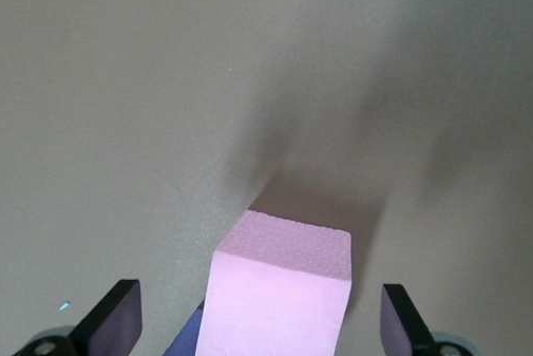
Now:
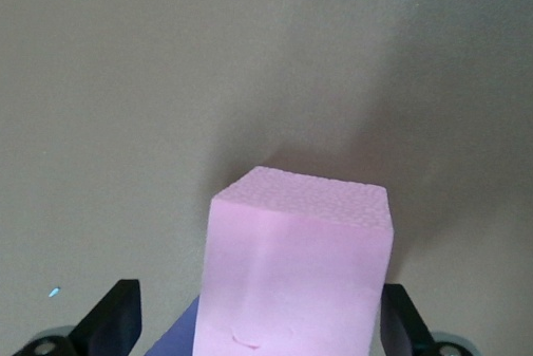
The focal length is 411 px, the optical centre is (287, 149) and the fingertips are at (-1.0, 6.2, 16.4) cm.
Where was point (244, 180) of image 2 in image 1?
[237, 227]
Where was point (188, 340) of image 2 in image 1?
out of view
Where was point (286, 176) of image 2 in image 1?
[270, 222]
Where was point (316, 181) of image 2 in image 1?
[294, 226]
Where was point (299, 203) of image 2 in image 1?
[281, 253]
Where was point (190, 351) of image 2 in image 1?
out of view
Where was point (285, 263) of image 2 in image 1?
[268, 301]
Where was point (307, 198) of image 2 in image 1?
[287, 246]
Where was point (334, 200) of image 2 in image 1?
[308, 248]
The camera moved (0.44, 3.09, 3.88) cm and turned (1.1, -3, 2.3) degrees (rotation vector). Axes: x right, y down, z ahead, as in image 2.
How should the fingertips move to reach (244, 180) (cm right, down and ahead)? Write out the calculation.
Match in image 1: (237, 227)
Lens distortion: small
With the camera's turn undone = (237, 227) rotated by (-1.1, 3, -2.3) degrees = (262, 236)
Disparity in y = 236 - 180 = 56 px
Pixels from centre = 236 - 149 = 87 px
Depth = (focal length · move down - pixels from centre · move ahead) / disparity = (411 · 3.09 - 87 · 3.88) / 56 = (1269.99 - 337.56) / 56 = 932.43 / 56 = 16.7 cm
Right of the camera = (x - centre x) · depth / focal length = (244 - 287) · 16.7 / 411 = -1.7 cm
Down from the camera = (y - centre y) · depth / focal length = (180 - 149) · 16.7 / 411 = 1.3 cm
Offset = (right, down, depth) - fingertips = (-1.7, 1.3, 16.7) - (-1.0, 6.2, 16.4) = (-0.7, -4.9, 0.3) cm
If I closed now, would that point be between the fingertips? no
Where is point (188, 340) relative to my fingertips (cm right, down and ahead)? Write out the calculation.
Match in image 1: out of view, so can't triangulate
Depth ≈ 16.2 cm
Right of the camera = (x - centre x) · depth / focal length = (188 - 287) · 16.2 / 411 = -3.9 cm
Down from the camera = (y - centre y) · depth / focal length = (340 - 149) · 16.2 / 411 = 7.5 cm
Offset = (right, down, depth) - fingertips = (-3.9, 7.5, 16.2) - (-1.0, 6.2, 16.4) = (-2.9, 1.3, -0.2) cm
If I closed now, would that point be between the fingertips? maybe
